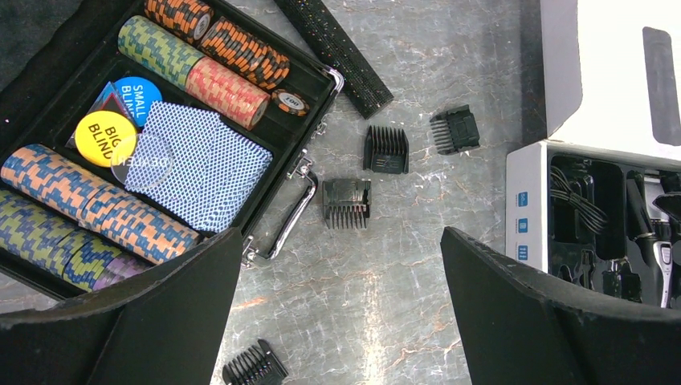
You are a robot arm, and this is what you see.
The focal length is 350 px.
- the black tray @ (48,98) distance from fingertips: 302 millimetres
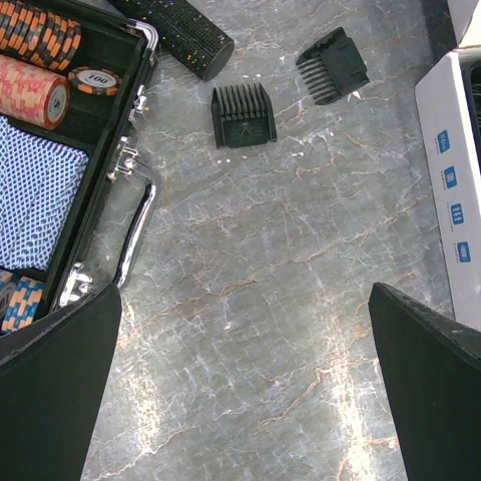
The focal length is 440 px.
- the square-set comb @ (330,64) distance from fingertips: 275 millimetres
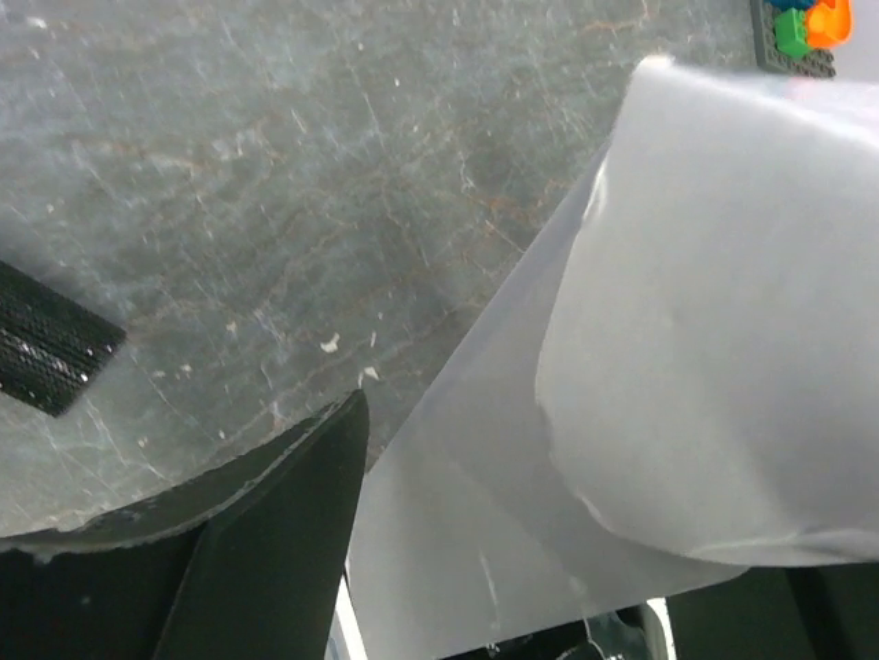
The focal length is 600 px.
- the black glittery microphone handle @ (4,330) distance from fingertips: 176 millimetres
